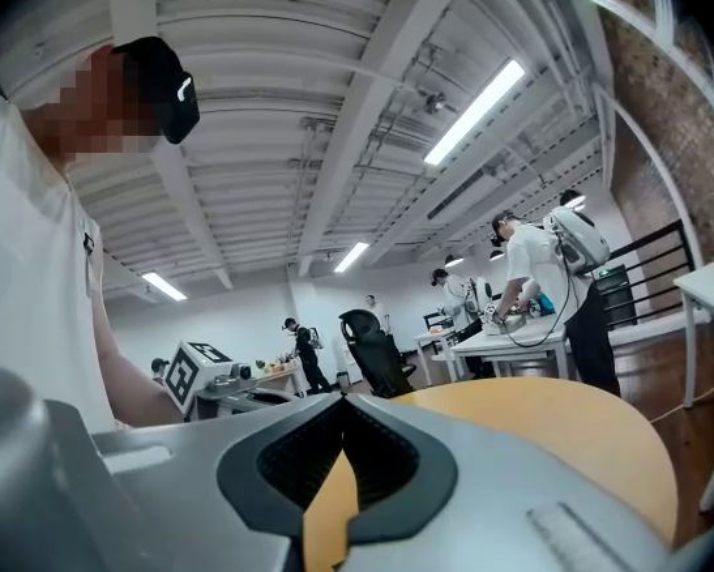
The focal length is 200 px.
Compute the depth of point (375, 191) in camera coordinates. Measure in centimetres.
Roughly 312.5 centimetres from the viewpoint.
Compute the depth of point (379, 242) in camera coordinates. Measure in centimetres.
Roughly 482.6 centimetres from the viewpoint.
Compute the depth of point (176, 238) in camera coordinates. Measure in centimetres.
Roughly 232.3 centimetres from the viewpoint.
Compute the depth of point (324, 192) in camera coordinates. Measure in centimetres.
Roughly 240.5 centimetres from the viewpoint.
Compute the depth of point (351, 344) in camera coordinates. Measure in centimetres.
Roughly 112.3 centimetres from the viewpoint.
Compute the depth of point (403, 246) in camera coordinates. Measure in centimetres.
Roughly 532.9 centimetres from the viewpoint.
